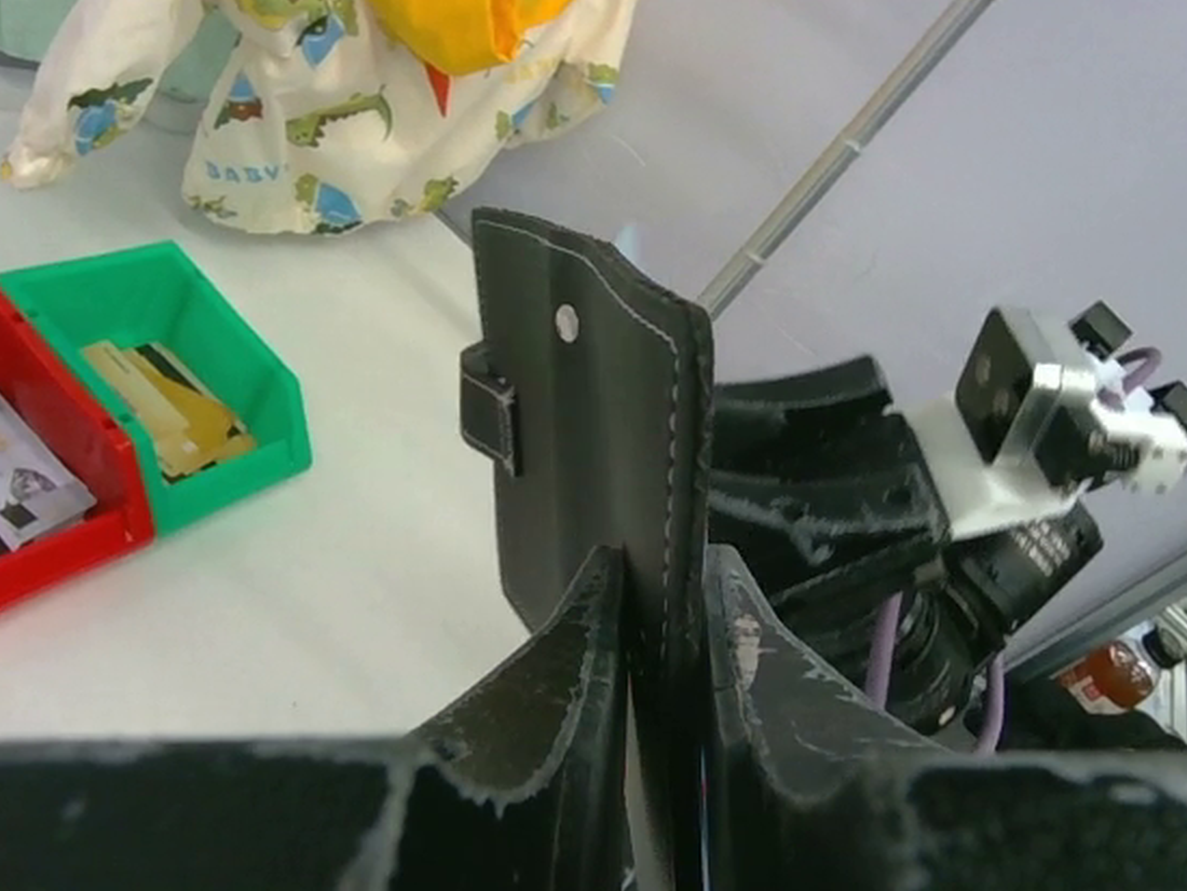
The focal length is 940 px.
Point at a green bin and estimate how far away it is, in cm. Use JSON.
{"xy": [126, 298], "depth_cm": 63.1}
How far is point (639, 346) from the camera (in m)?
0.12
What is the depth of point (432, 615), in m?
0.67
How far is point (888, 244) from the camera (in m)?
0.86
